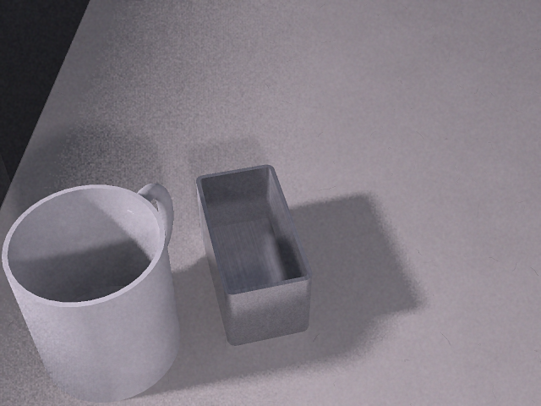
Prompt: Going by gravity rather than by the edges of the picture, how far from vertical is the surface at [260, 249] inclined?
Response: about 90 deg

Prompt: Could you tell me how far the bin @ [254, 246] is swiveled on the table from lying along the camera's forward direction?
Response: about 14 deg

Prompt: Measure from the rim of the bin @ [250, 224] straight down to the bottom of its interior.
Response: about 5.2 cm

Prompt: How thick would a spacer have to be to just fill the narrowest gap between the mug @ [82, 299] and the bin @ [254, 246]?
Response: about 1.9 cm

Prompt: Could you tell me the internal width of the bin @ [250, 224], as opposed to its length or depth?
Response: about 4.9 cm

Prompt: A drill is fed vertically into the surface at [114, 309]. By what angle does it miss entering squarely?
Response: about 90 deg

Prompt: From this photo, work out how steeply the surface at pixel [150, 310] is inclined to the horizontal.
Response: about 90 deg

